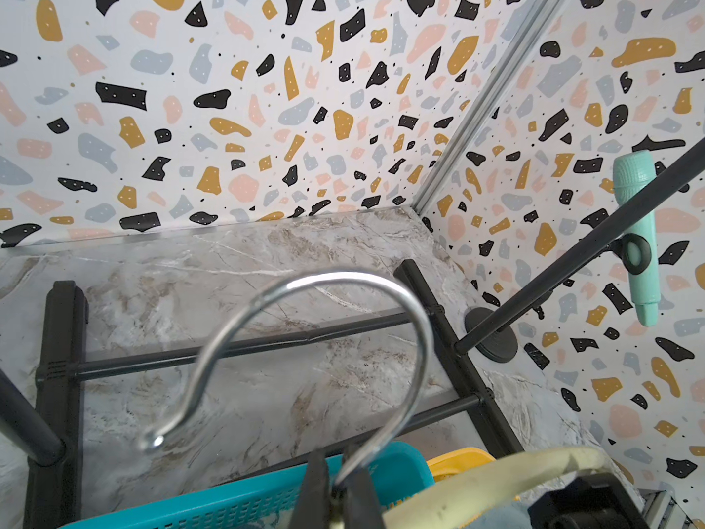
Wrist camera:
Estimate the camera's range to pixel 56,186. 16.2 inches
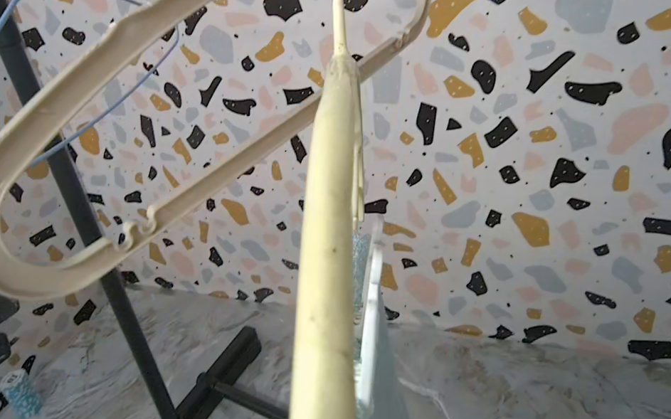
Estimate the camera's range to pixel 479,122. 25.7 inches
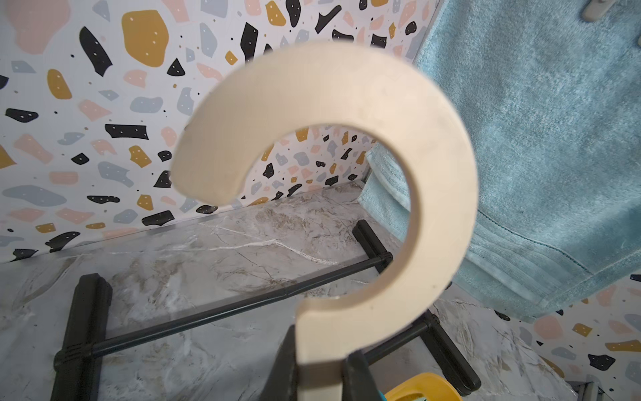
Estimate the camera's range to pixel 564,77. 7.7 inches
